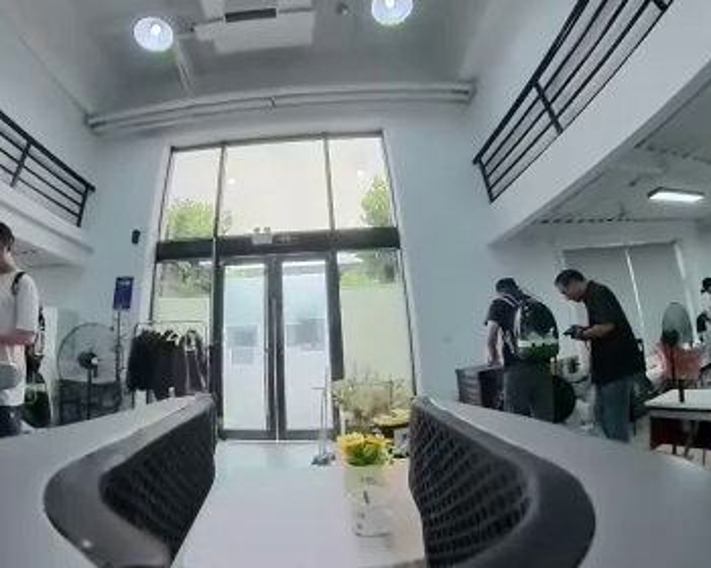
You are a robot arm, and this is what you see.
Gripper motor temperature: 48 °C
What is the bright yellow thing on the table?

Yellow flowers in a pot

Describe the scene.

This is a tall, bright room with white walls, railed upper levels and large glass doors in the middle. People stand to the left and right, near standing fans and a rack of dark clothes. In front is a pale table with a small plant on it, between two dark mesh-like parts.

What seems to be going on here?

A few people are standing around in a bright indoor space, but no clear robot task is under way.

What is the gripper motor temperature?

The gripper motor temperature is 48 °C.

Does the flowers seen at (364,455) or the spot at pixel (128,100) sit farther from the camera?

the spot at pixel (128,100)

